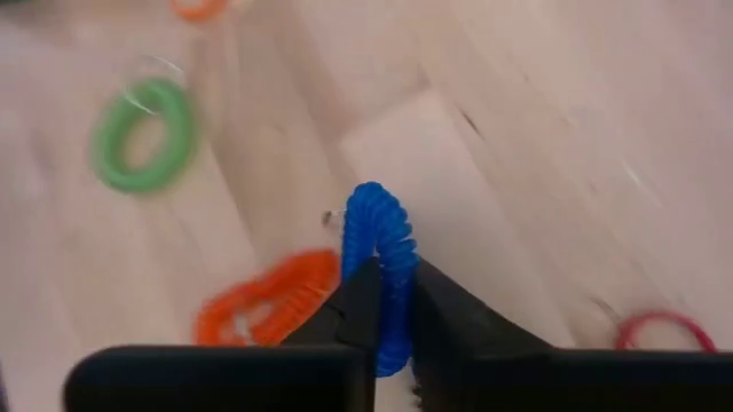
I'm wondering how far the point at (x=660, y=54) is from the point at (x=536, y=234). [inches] 2.8
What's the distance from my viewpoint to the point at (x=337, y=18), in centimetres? 15.2
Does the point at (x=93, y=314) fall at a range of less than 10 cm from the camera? No
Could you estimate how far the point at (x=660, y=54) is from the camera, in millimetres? 121
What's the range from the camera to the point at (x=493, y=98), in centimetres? 13.3
